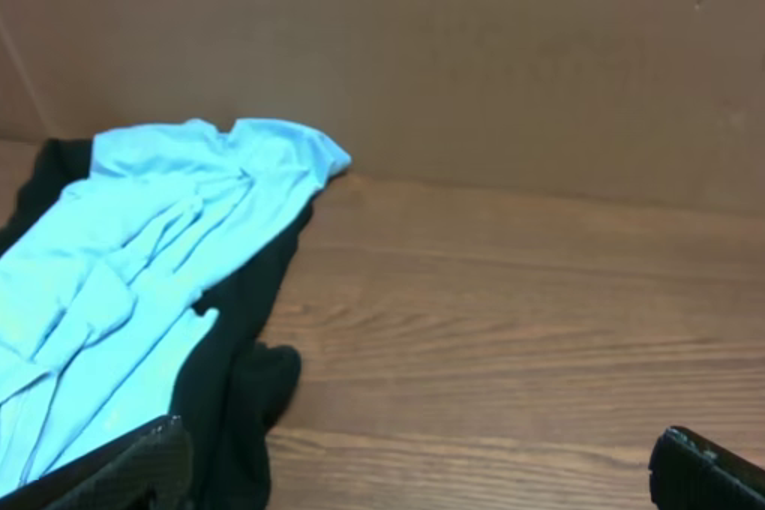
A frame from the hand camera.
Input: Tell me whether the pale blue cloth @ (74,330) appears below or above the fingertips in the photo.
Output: above
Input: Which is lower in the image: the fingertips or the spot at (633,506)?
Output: the spot at (633,506)
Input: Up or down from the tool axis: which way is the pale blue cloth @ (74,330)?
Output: down
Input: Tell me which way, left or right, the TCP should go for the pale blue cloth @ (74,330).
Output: left
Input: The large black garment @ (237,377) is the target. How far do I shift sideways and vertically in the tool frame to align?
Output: left by 11.7cm; down by 12.2cm
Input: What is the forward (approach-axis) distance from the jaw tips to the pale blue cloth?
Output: 19.2cm
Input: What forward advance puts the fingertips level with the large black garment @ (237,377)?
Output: 17.4cm
